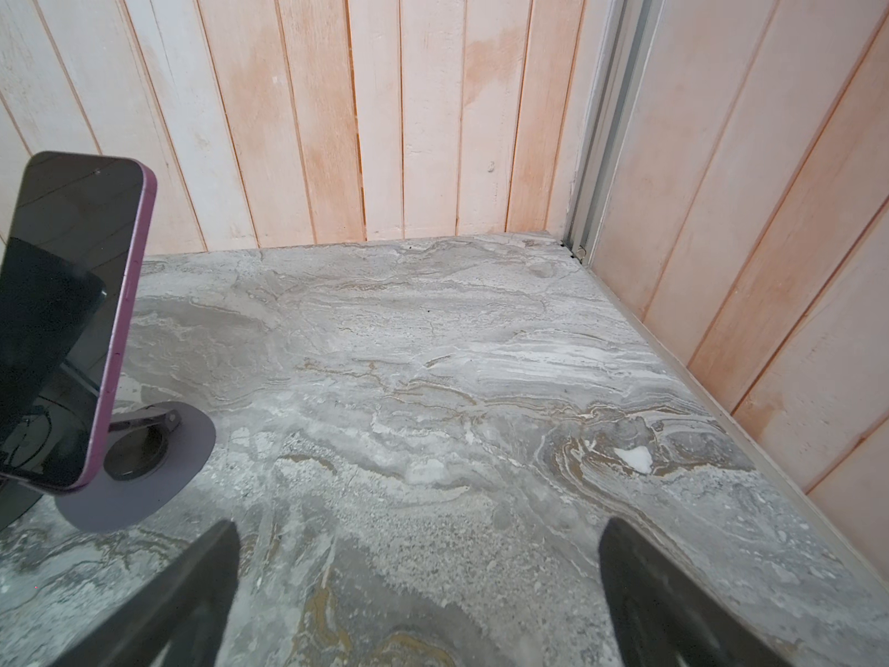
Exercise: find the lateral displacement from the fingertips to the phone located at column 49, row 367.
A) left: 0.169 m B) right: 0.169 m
A
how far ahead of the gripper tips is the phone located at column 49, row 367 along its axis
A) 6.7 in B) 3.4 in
B
